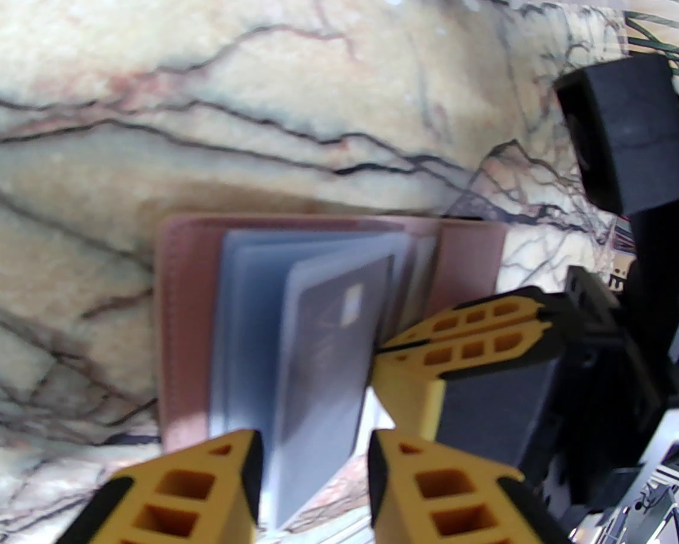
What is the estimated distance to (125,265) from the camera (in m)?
0.08

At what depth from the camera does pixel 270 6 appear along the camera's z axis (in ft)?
0.27

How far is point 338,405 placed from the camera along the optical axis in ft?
0.43

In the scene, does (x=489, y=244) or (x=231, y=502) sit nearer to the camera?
(x=231, y=502)

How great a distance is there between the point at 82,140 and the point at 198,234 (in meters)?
0.04

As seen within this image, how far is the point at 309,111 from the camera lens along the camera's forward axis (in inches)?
4.00

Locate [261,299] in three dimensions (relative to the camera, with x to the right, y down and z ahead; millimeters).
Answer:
(-19, 7, 99)

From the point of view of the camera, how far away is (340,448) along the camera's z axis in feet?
0.47

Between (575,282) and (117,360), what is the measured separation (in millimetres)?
161

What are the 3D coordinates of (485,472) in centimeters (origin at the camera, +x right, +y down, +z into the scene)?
(2.9, 3.9, 6.6)

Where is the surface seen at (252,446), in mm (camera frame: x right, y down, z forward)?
(-19, 40, 83)

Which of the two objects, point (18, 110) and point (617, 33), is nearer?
point (18, 110)

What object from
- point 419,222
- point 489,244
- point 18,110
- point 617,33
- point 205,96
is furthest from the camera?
point 617,33

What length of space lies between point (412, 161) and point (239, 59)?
0.235ft

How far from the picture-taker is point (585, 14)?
0.803ft

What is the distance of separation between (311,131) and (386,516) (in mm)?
97

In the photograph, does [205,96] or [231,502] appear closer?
[231,502]

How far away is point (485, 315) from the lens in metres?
0.14

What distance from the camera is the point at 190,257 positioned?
87 millimetres

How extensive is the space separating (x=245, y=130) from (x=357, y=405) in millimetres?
102

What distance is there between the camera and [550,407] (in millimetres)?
103

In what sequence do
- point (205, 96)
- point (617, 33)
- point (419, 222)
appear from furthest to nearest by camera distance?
point (617, 33), point (419, 222), point (205, 96)

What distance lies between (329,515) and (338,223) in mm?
152
